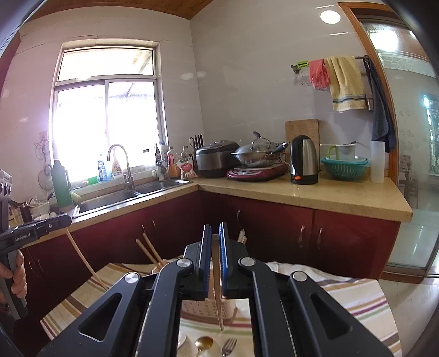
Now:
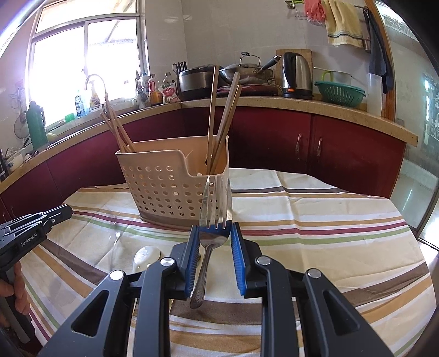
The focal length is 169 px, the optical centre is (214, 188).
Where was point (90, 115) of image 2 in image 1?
[112, 182]
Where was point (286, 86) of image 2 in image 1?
[293, 173]
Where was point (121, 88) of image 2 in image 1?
[141, 156]
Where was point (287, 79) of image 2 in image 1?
[295, 167]
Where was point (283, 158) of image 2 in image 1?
[288, 245]
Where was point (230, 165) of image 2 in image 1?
hidden
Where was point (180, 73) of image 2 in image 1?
[197, 151]
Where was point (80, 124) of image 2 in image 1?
[103, 188]
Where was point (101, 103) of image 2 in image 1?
[123, 172]
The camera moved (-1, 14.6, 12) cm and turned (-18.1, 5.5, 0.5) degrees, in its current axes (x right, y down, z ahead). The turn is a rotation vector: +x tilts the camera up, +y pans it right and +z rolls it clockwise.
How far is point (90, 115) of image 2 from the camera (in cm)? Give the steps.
Same point in image 1: (112, 182)
Lens distortion: too large to triangulate
Depth by eye ≈ 93.1 cm
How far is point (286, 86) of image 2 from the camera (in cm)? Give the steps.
Same point in image 1: (293, 173)
Lens distortion: too large to triangulate
Depth by eye ≈ 60.6 cm
